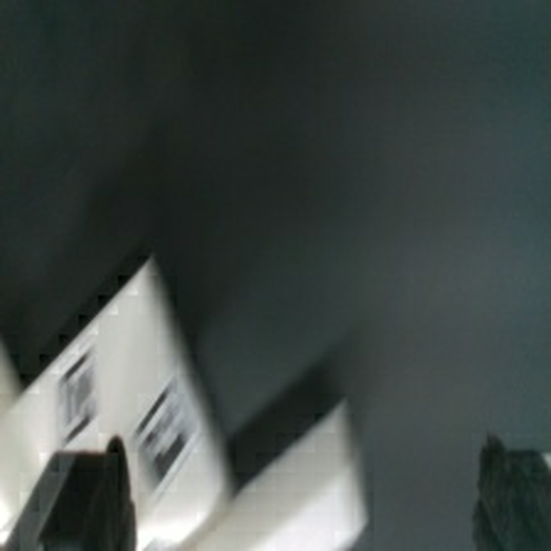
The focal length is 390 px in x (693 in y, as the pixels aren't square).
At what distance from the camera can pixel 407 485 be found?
0.709ft

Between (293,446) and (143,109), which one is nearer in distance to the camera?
(143,109)

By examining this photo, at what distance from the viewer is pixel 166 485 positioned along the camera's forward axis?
20.5 centimetres

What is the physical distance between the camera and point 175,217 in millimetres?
191

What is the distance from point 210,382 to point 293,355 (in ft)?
0.150

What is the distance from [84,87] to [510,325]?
0.710 feet

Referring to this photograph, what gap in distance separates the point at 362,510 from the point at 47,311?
18.0 centimetres

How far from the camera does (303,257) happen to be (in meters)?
0.193

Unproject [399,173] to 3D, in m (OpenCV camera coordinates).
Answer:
(0.057, -0.026, 0.183)

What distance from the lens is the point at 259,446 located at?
0.214m

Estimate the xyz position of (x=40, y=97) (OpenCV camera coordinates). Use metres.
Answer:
(-0.112, -0.046, 0.182)

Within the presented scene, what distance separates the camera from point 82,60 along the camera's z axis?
0.179 metres

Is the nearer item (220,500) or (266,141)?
(266,141)

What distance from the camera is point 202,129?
0.182m

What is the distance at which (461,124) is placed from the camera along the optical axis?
178 mm

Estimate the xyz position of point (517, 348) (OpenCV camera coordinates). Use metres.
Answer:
(0.121, 0.022, 0.198)

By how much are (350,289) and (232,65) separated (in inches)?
3.28

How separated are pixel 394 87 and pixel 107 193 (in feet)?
0.457

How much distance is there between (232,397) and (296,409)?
0.114 ft

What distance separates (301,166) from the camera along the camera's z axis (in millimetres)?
184

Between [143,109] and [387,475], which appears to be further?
[387,475]
